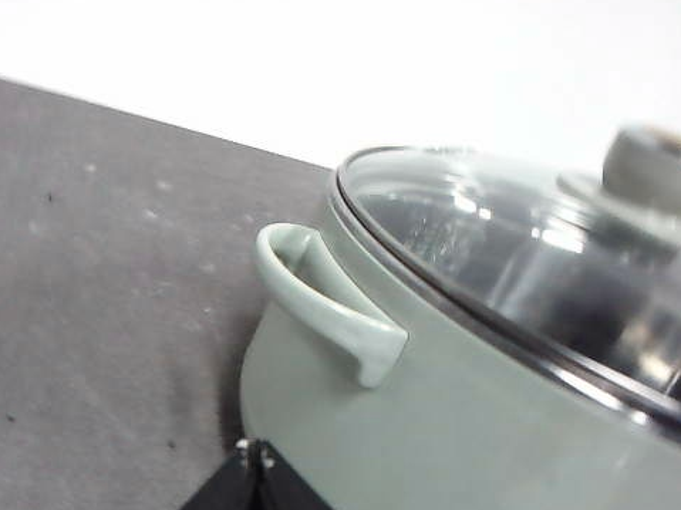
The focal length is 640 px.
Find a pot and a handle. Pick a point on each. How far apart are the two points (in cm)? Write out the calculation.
Pot: pixel (474, 354), depth ~ 20.5 cm
Handle: pixel (331, 304), depth ~ 22.0 cm
Offset in the image plane ~ 4.6 cm
Depth offset = 22.0 - 20.5 = 1.5 cm
Straight-line distance = sqrt(offset in the image plane**2 + depth offset**2) = sqrt(4.6**2 + 1.5**2) = 4.8 cm
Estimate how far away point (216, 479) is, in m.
0.11
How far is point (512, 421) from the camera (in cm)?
20.2
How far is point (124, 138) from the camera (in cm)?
63.9
